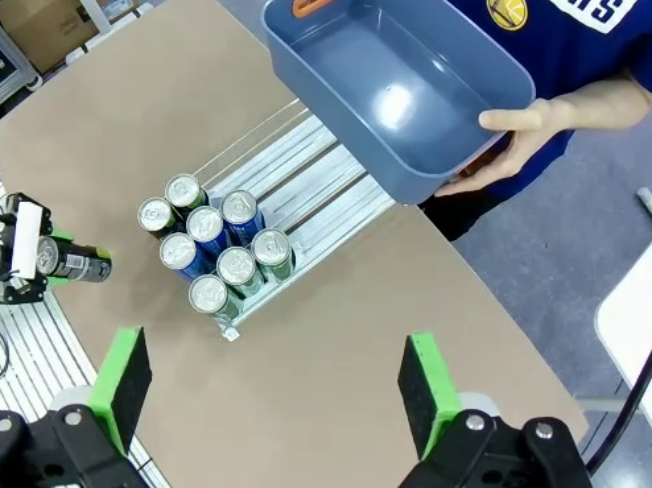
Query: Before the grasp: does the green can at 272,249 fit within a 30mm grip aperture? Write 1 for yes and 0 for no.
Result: 0
